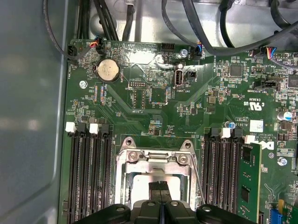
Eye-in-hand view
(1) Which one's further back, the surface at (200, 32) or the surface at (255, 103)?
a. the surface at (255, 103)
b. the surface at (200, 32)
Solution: a. the surface at (255, 103)
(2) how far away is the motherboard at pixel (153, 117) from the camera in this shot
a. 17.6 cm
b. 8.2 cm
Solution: a. 17.6 cm
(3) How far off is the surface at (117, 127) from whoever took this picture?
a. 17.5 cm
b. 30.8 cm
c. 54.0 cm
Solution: a. 17.5 cm
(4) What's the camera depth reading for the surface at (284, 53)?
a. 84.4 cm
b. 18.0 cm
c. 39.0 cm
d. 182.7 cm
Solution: b. 18.0 cm
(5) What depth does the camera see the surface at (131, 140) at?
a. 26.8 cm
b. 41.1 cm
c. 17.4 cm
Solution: c. 17.4 cm
